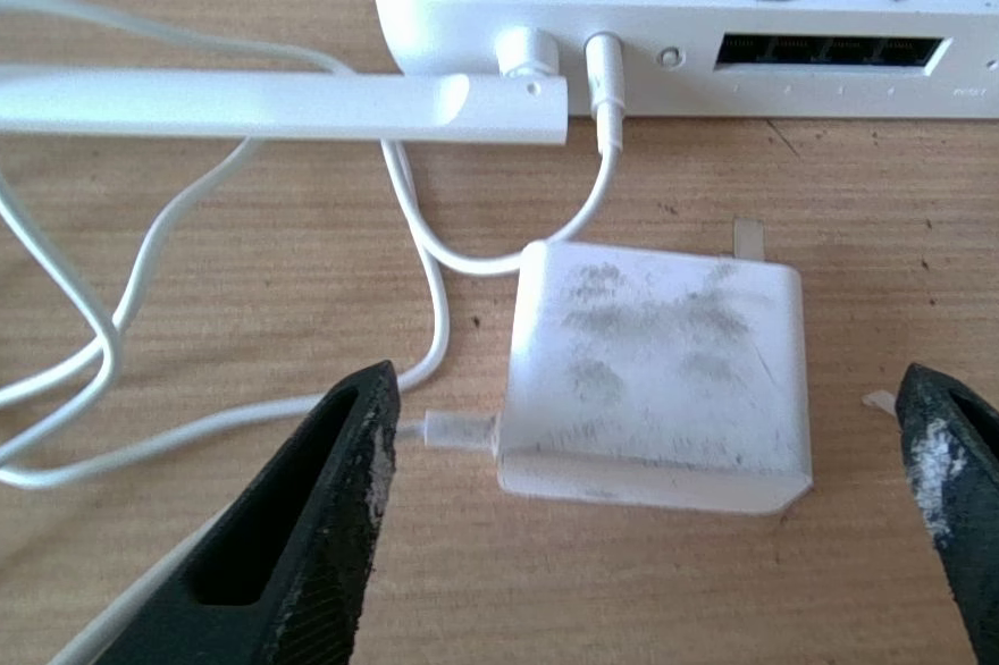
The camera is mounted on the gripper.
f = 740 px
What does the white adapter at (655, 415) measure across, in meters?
0.054

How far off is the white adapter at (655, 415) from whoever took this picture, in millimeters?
132

